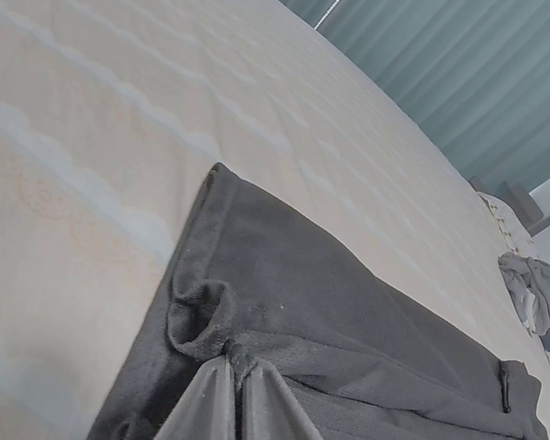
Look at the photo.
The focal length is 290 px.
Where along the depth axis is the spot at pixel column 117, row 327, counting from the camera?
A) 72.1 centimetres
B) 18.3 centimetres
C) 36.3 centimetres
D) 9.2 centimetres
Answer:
D)
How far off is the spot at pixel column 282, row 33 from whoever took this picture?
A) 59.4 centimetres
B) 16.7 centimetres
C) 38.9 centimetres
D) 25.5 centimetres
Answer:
A)
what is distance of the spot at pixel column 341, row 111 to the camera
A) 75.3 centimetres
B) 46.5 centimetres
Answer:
B)
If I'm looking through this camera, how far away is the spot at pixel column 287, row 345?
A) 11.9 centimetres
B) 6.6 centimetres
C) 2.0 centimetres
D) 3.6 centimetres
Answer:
A)
